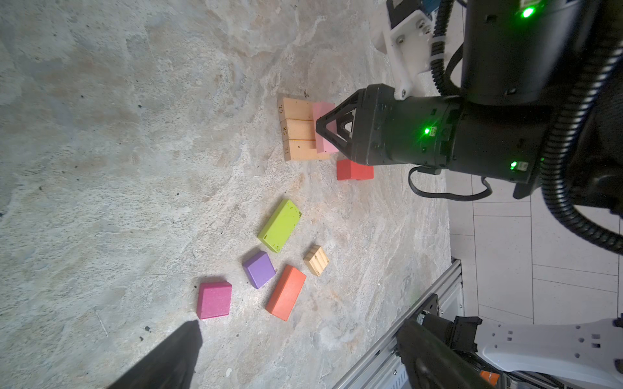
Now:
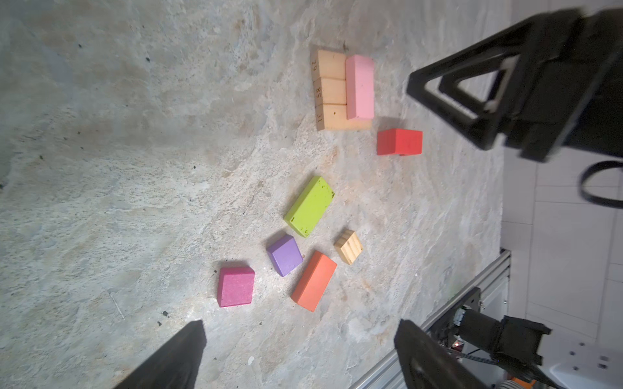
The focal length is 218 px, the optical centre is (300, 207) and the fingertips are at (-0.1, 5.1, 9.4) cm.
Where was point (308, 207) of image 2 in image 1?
[278, 226]
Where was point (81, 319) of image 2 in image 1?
[66, 337]
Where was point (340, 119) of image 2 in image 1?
[304, 151]
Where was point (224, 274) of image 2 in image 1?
[204, 288]
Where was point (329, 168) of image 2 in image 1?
[297, 192]
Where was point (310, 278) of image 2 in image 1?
[283, 290]
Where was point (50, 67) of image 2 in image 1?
[55, 114]
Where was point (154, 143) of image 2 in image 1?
[143, 174]
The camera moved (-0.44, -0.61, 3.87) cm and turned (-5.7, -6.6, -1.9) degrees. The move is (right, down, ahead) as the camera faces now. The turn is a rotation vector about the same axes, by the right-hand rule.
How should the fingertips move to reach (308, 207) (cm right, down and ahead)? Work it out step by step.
Same point in image 1: (278, 226)
Lens distortion: small
Corrected for the turn = (278, 226) rotated by (5.7, 6.6, 1.9) degrees = (303, 204)
Disparity in x = 303 - 308 = -5 px, too small to triangulate
Depth by eye ≈ 23.6 cm
Right of the camera = (x - centre x) × depth / focal length = (308 - 300) × 23.6 / 218 = 0.9 cm
Down from the camera = (y - centre y) × depth / focal length = (207 - 207) × 23.6 / 218 = 0.0 cm
Offset = (right, down, depth) - fingertips = (0.9, 0.0, 23.6) - (-0.1, 5.1, 9.4) = (1.0, -5.1, 14.2) cm
Is that point where the fingertips would close? no
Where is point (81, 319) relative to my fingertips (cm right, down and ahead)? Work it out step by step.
Same point in image 1: (66, 337)
Lens distortion: small
Corrected for the turn = (66, 337) rotated by (5.7, 6.6, 1.9) degrees = (120, 292)
Disparity in x = 120 - 81 = 39 px
Pixels from centre = 120 - 300 = -180 px
Depth = (focal length × move right - pixels from centre × move ahead) / disparity = (218 × (-0.44) - (-180) × 3.87) / 39 = (-95.92 - (-696.6)) / 39 = 600.68 / 39 = 15.4 cm
Right of the camera ≈ -15.6 cm
Down from the camera ≈ 7.4 cm
Offset = (right, down, depth) - fingertips = (-15.6, 7.4, 15.4) - (-0.1, 5.1, 9.4) = (-15.5, 2.3, 6.0) cm
Is that point where the fingertips would close? no
